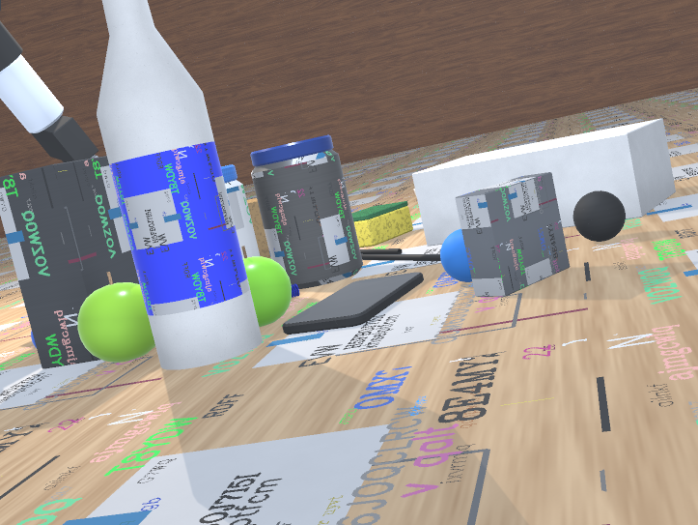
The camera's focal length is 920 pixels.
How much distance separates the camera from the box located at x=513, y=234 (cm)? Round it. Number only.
65
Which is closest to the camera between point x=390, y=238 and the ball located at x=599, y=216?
ball located at x=599, y=216
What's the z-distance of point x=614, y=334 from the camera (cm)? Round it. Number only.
49
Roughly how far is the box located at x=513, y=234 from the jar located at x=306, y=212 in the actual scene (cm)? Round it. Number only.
27
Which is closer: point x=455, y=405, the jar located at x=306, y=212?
point x=455, y=405
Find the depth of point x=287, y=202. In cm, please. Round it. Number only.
87
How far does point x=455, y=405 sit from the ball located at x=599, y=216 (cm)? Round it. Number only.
37
